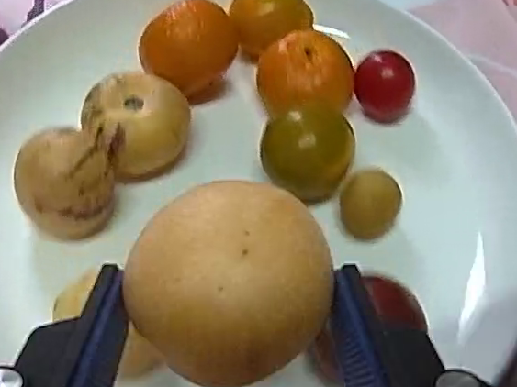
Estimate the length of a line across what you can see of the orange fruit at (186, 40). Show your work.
Actual size ~ 4.1 cm
Opposite edges: (151, 19), (229, 66)
Apparent size = sqrt((229 - 151)**2 + (66 - 19)**2) = 91 px
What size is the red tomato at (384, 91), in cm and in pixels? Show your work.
Actual size ~ 3.4 cm
Opposite edges: (384, 50), (384, 122)
Apparent size = 122 - 50 = 72 px
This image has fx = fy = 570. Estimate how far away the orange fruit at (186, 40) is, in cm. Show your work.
Distance = focal length * actual size / apparent size = 570 * 4.1 / 91 = 25.7 cm
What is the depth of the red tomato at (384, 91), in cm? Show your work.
Distance = focal length * actual size / apparent size = 570 * 3.4 / 72 = 26.9 cm
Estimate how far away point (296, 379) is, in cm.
19.1
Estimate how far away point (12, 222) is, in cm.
22.2
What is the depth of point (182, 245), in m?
0.107
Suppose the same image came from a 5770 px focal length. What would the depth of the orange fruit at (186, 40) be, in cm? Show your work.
Distance = focal length * actual size / apparent size = 5770 * 4.1 / 91 = 260.0 cm
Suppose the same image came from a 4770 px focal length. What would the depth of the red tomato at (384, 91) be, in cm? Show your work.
Distance = focal length * actual size / apparent size = 4770 * 3.4 / 72 = 225.2 cm
